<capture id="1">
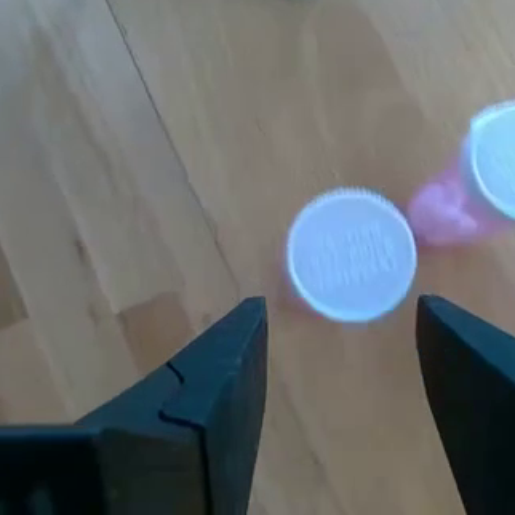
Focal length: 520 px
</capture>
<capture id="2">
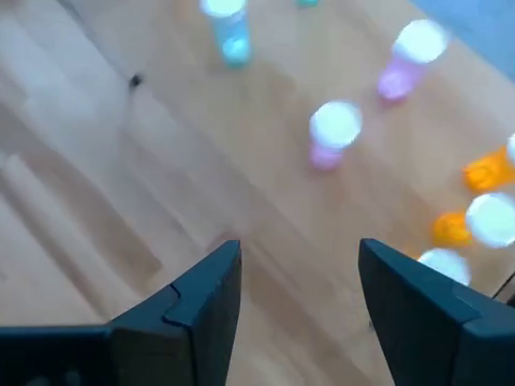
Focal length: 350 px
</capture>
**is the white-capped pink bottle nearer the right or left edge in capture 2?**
Right.

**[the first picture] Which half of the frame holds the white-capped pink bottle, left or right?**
Right.

